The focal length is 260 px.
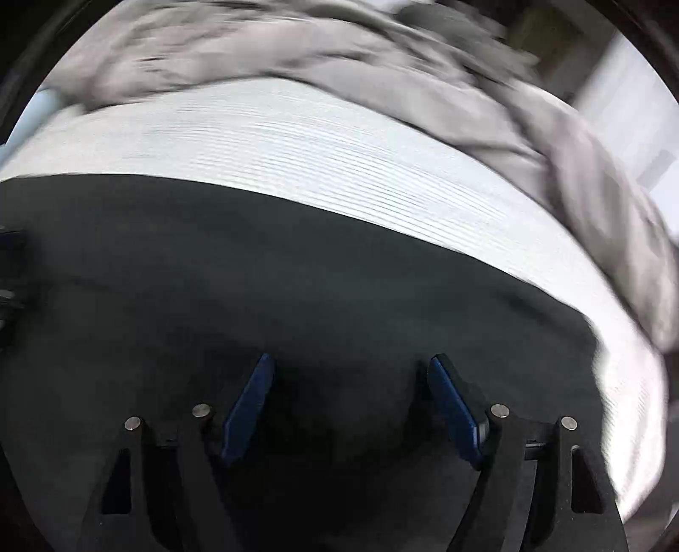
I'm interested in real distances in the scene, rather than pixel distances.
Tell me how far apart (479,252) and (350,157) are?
5.41 inches

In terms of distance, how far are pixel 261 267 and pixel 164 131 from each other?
196 mm

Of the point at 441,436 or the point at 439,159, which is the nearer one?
the point at 441,436

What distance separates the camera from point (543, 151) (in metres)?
0.287

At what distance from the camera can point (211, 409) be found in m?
0.067

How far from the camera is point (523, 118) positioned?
0.285 metres

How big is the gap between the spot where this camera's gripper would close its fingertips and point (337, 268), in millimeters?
51

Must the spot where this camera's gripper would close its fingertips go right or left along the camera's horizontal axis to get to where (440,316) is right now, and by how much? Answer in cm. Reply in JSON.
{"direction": "right", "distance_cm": 5.3}

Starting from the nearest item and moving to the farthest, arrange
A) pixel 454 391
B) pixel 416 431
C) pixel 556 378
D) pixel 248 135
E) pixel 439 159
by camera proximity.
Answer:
pixel 454 391
pixel 416 431
pixel 556 378
pixel 248 135
pixel 439 159

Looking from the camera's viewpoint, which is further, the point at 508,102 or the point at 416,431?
the point at 508,102

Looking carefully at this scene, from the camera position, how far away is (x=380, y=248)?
0.162 metres

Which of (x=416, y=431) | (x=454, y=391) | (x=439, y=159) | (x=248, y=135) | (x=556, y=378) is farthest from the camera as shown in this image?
(x=439, y=159)

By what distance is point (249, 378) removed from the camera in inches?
3.44

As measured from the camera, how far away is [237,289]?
0.122 meters

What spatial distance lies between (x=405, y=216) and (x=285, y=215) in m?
0.089

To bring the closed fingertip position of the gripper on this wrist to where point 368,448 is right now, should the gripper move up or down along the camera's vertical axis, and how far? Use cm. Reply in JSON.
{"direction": "down", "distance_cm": 3.4}

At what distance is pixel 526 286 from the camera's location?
19.1 cm

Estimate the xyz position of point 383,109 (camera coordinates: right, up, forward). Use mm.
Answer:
(51, 260, 311)

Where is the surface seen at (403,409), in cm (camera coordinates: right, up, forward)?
(2.7, -5.8, 11.4)

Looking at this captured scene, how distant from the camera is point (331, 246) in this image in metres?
0.151

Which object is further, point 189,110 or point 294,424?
point 189,110

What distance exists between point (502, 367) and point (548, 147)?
0.378 meters

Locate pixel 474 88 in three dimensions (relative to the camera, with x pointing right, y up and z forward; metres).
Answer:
(0.199, 0.317, 0.285)

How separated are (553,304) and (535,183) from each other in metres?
0.242

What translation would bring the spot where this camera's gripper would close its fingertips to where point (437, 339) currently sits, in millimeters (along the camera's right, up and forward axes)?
(49, 9, 9)

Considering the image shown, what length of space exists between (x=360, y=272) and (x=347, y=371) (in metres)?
0.057

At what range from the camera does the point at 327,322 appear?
127 mm
